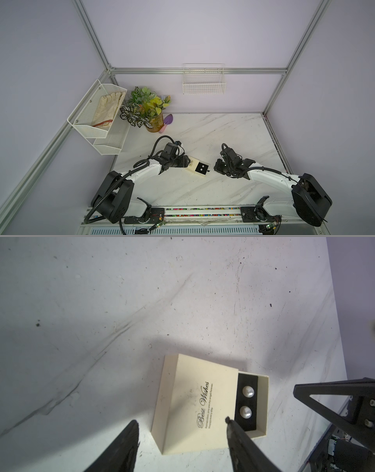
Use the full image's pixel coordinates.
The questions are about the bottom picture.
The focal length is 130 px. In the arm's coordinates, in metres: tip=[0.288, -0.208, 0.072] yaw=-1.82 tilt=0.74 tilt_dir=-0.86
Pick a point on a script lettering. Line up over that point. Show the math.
Script lettering: pixel (203, 403)
Spot straight below the gripper: (174, 418)
Error right in the image ≈ 0.031 m
Error up in the image ≈ 0.008 m
Image right, in the arm's axes = (cos(yaw), sin(yaw)) = (cos(-1.82), sin(-1.82)) = (-0.247, -0.969)
Image up, in the arm's axes = (-sin(yaw), cos(yaw)) = (0.969, -0.247)
Move = error right · image right + error up · image up = 0.031 · (-0.247, -0.969) + 0.008 · (0.969, -0.247) = (0.000, -0.032) m
Goal = tip + move = (0.288, -0.208) + (0.000, -0.032) = (0.288, -0.240) m
Distance to move = √(0.000² + (-0.032)²) = 0.032 m
Lined up before moving (within 0.02 m)? 0.032 ≥ 0.02, so no
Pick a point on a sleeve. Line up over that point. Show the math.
Sleeve: pixel (182, 383)
Spot straight below the gripper: (174, 418)
Error right in the image ≈ 0.008 m
Error up in the image ≈ 0.027 m
Image right, in the arm's axes = (cos(yaw), sin(yaw)) = (cos(-1.82), sin(-1.82)) = (-0.247, -0.969)
Image up, in the arm's axes = (-sin(yaw), cos(yaw)) = (0.969, -0.247)
Move = error right · image right + error up · image up = 0.008 · (-0.247, -0.969) + 0.027 · (0.969, -0.247) = (0.024, -0.014) m
Goal = tip + move = (0.288, -0.208) + (0.024, -0.014) = (0.312, -0.222) m
Distance to move = √(0.024² + (-0.014)²) = 0.028 m
Lined up before moving (within 0.02 m)? 0.028 ≥ 0.02, so no
